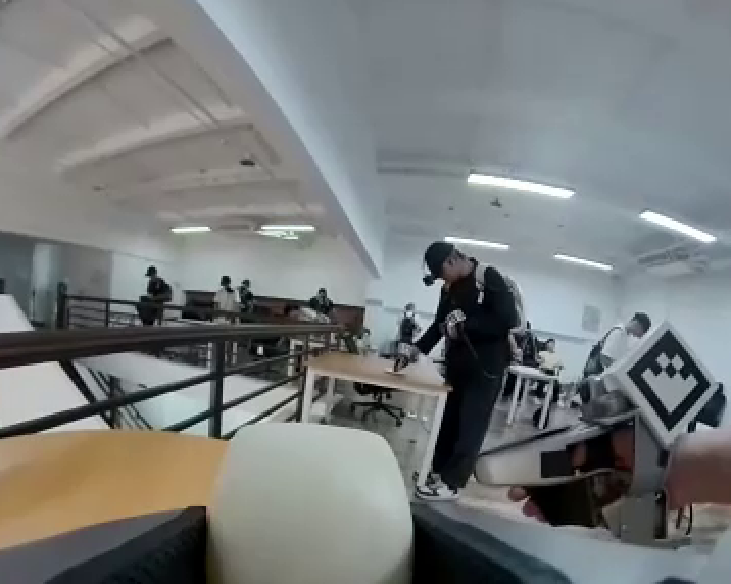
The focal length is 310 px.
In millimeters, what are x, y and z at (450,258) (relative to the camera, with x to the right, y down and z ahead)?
(523, -214, 1949)

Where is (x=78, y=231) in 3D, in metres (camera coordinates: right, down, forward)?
(-5.658, -1.540, 4.706)

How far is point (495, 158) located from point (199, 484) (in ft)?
16.283

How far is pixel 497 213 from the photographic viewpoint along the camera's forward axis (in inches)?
232.32

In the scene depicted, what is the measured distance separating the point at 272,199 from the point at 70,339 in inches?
233.70

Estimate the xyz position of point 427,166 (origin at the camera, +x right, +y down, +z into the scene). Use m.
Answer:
(0.936, -1.857, 4.591)

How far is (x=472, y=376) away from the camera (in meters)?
1.954

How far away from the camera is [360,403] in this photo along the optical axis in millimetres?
3530

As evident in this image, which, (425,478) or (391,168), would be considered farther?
(391,168)

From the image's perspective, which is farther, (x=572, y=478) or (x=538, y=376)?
(x=538, y=376)

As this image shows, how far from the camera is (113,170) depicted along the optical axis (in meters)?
4.643

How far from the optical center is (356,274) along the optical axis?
663.2 centimetres

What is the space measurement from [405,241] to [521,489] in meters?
6.721

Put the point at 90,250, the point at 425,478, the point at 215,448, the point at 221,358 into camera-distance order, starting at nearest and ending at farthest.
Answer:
the point at 215,448, the point at 221,358, the point at 425,478, the point at 90,250

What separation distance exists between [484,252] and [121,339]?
6.807 metres

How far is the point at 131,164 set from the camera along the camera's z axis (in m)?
4.563

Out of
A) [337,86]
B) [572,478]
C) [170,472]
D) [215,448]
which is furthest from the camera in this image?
[337,86]

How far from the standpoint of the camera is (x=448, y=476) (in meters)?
1.951

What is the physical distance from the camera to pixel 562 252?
634.4 centimetres

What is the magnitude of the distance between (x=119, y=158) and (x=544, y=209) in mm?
7481

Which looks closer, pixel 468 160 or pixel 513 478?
pixel 513 478

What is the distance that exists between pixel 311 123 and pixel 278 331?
55.28 inches

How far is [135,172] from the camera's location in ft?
15.923
